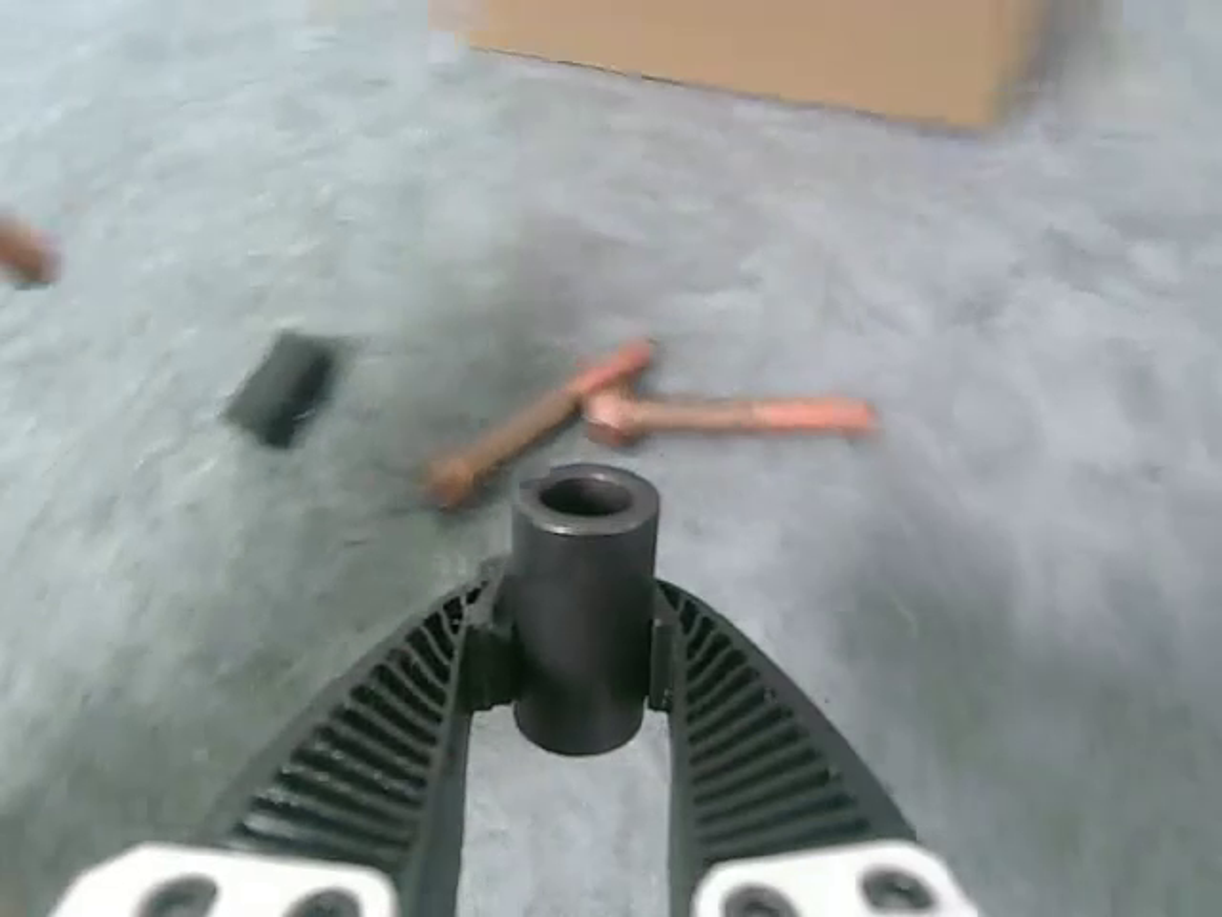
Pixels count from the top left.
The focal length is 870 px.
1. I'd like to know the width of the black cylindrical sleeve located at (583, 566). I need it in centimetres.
2.0 centimetres
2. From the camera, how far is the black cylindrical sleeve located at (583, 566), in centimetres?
11.1 centimetres
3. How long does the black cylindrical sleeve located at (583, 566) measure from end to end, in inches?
1.6 inches
